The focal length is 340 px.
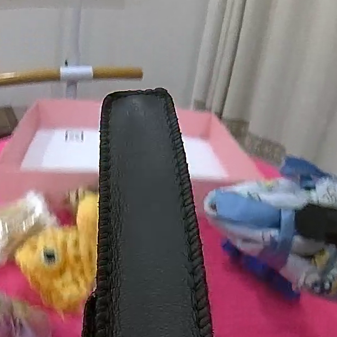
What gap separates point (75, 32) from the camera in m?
1.601

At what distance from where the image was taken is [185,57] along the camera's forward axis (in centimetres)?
204.1

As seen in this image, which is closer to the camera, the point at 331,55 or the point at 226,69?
the point at 331,55

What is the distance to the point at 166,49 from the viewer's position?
77.02 inches

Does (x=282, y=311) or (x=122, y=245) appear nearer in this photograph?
(x=122, y=245)

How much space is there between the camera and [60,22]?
5.159 feet

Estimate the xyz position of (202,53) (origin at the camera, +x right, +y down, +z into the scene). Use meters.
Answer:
(0.201, -0.673, 1.922)

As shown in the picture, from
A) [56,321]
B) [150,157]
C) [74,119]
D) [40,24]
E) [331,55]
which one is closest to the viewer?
[150,157]

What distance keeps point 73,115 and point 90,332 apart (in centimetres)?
58.1

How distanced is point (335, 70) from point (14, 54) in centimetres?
143.1

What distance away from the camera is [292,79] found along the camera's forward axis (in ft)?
4.957

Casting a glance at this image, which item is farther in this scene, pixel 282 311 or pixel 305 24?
pixel 305 24

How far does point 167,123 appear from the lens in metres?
0.136

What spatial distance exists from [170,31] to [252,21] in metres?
0.521

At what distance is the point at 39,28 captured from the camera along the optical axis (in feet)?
5.041

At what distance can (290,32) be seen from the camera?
1.419 meters

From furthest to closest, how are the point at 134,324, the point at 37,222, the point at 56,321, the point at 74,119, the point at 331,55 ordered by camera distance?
the point at 331,55
the point at 74,119
the point at 37,222
the point at 56,321
the point at 134,324

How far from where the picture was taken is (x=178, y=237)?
0.098 metres

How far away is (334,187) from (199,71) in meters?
1.798

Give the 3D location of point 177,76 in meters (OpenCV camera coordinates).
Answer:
(0.060, -0.570, 2.091)

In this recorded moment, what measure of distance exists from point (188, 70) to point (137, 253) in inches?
83.11

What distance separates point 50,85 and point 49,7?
42.3cm

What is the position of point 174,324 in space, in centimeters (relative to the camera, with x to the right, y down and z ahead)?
(0.2, 3.8, 7.9)
